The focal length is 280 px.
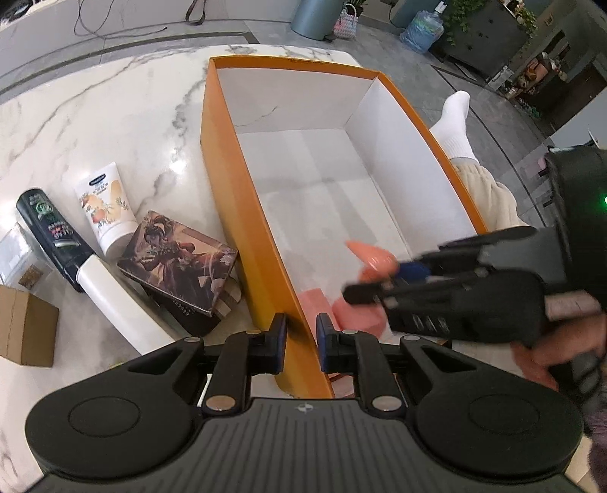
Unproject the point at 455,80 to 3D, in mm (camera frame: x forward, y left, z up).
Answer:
(1911, -1331, 1523)

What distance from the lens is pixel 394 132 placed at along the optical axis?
0.311 m

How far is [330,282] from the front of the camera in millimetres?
288

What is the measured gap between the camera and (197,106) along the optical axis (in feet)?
1.062

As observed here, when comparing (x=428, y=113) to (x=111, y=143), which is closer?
(x=111, y=143)

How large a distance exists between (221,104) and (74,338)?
237 mm

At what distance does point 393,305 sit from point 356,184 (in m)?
0.237

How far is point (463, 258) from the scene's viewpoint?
0.593 ft

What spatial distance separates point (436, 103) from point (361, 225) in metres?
1.644

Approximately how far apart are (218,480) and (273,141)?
348 millimetres

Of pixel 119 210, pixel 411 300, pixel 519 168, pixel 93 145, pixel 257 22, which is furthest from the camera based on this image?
pixel 519 168

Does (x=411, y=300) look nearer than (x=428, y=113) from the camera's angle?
Yes

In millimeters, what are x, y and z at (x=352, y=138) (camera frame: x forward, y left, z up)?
(379, -67, 163)

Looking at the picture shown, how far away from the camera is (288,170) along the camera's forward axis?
0.324 m

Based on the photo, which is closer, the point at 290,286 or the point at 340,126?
the point at 290,286

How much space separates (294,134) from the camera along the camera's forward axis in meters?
0.350

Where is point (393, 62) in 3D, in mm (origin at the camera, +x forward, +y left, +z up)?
(1534, -592, 1283)

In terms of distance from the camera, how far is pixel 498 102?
7.411 ft

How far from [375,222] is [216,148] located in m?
0.207

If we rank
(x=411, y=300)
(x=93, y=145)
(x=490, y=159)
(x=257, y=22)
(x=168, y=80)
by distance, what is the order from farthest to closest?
1. (x=490, y=159)
2. (x=257, y=22)
3. (x=168, y=80)
4. (x=93, y=145)
5. (x=411, y=300)

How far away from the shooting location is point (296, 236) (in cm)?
29.5

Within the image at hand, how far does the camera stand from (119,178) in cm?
24.1

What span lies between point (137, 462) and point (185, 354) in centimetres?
4.6
